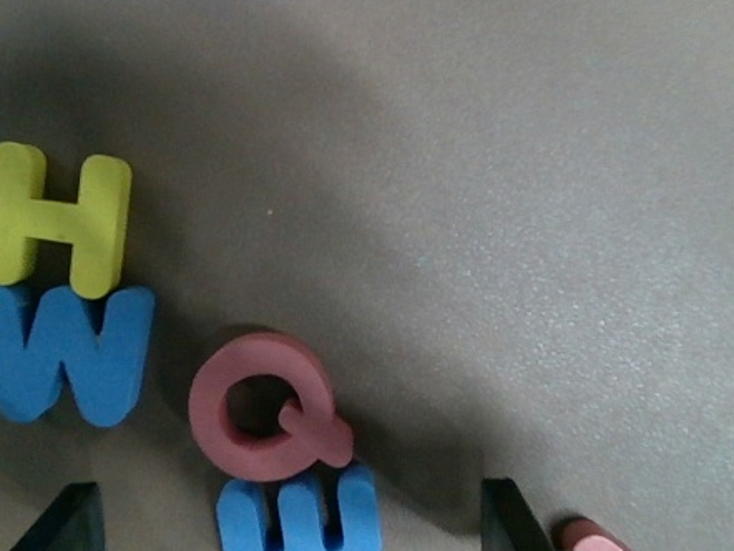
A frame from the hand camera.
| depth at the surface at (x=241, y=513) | 0.146 m |
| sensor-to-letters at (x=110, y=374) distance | 0.141 m |
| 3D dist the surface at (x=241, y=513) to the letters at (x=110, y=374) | 0.043 m |
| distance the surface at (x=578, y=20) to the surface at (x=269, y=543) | 0.138 m |
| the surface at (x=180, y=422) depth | 0.152 m |
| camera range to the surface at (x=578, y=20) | 0.143 m |
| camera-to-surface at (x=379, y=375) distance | 0.152 m |
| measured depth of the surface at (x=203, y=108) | 0.144 m |
